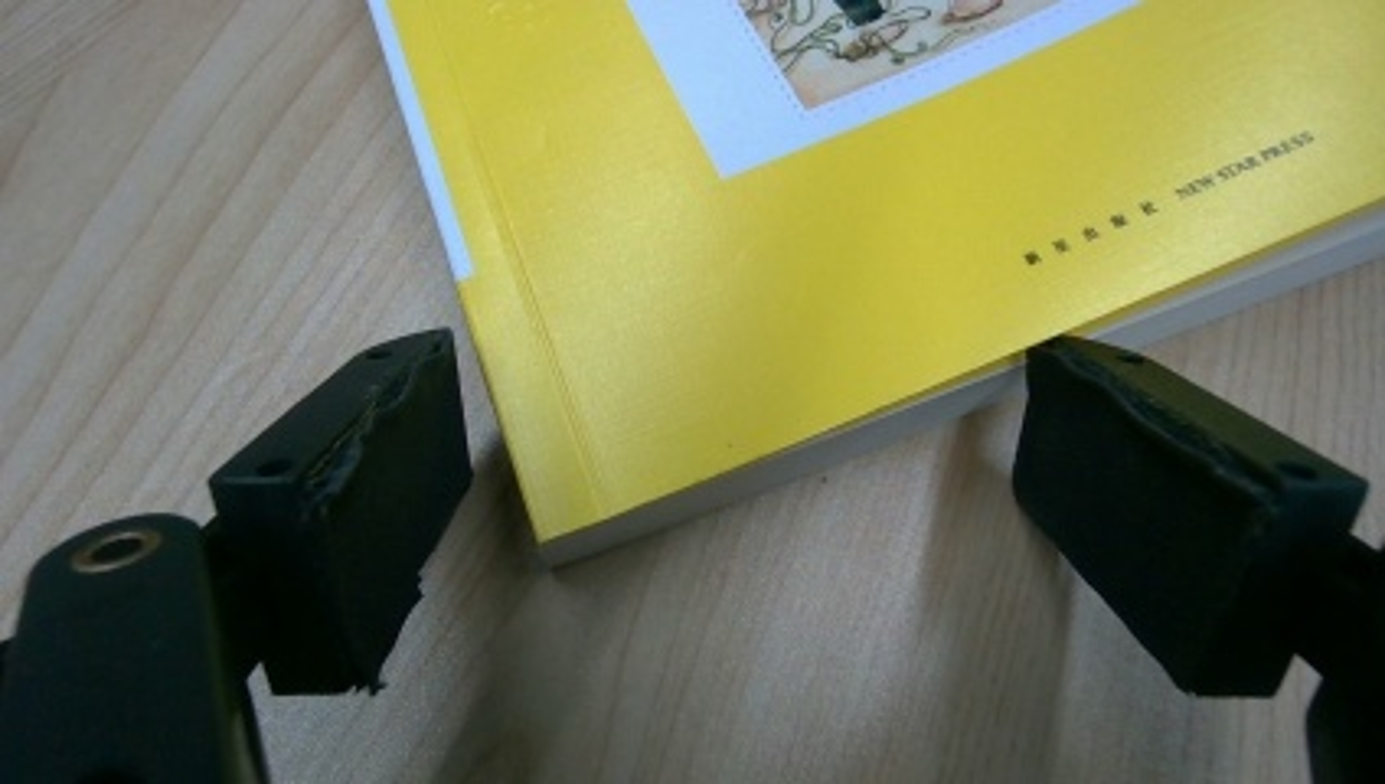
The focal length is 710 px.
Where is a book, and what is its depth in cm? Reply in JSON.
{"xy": [785, 276], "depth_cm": 9.3}
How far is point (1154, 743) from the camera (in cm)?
8.9
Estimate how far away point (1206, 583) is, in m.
0.066
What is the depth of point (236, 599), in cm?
6.4
